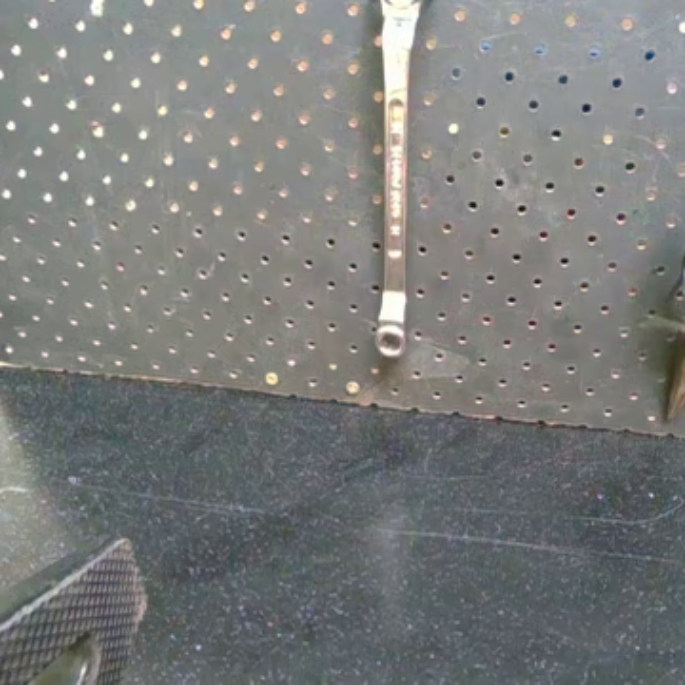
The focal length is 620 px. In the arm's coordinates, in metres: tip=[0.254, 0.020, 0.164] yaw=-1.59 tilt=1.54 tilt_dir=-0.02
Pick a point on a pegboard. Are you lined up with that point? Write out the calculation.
Pegboard: pixel (145, 132)
Spot straight below the gripper: below the picture
Offset right in the picture ≈ -0.170 m
Offset up in the picture ≈ 0.272 m
Picture right, in the arm's axes = (cos(yaw), sin(yaw)) = (cos(-1.59), sin(-1.59)) = (-0.019, -1.000)
Picture up, in the arm's axes = (-sin(yaw), cos(yaw)) = (1.000, -0.019)
Move = offset right * picture right + offset up * picture up = -0.170 * (-0.019, -1.000) + 0.272 * (1.000, -0.019) = (0.275, 0.165) m
Goal = tip + move = (0.254, 0.020) + (0.275, 0.165) = (0.529, 0.185) m
Length of the move = sqrt(0.275^2 + 0.165^2) = 0.321 m
Lined up (within 0.02 m)? 0.321 >= 0.02, so no
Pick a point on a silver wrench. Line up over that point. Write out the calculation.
Silver wrench: pixel (394, 111)
Spot straight below the gripper: below the picture
Offset right in the picture ≈ -0.032 m
Offset up in the picture ≈ 0.252 m
Picture right, in the arm's axes = (cos(yaw), sin(yaw)) = (cos(-1.59), sin(-1.59)) = (-0.019, -1.000)
Picture up, in the arm's axes = (-sin(yaw), cos(yaw)) = (1.000, -0.019)
Move = offset right * picture right + offset up * picture up = -0.032 * (-0.019, -1.000) + 0.252 * (1.000, -0.019) = (0.253, 0.027) m
Goal = tip + move = (0.254, 0.020) + (0.253, 0.027) = (0.507, 0.047) m
Length of the move = sqrt(0.253^2 + 0.027^2) = 0.254 m
Already lined up (within 0.02 m)? 0.254 >= 0.02, so no
